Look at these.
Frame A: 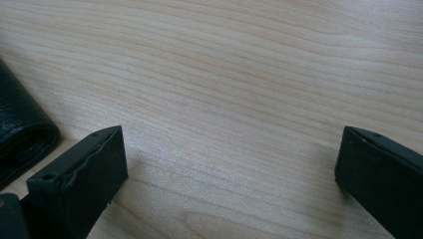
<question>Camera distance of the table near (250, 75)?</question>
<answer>4.7 inches.</answer>
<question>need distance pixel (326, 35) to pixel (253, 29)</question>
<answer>1.8 inches.</answer>
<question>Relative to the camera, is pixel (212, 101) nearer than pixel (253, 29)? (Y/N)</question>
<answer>Y.</answer>
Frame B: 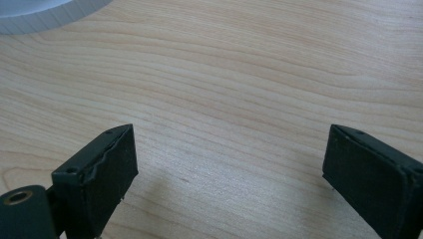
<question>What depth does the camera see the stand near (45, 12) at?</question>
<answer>6.5 inches.</answer>
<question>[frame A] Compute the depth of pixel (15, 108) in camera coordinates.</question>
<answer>3.5 inches.</answer>
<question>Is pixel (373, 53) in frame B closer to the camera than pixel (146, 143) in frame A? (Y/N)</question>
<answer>N.</answer>
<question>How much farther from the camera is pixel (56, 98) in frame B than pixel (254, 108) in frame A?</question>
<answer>1.2 inches.</answer>
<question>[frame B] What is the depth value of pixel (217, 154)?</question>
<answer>4.5 inches.</answer>
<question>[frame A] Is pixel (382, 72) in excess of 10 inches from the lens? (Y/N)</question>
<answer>N.</answer>
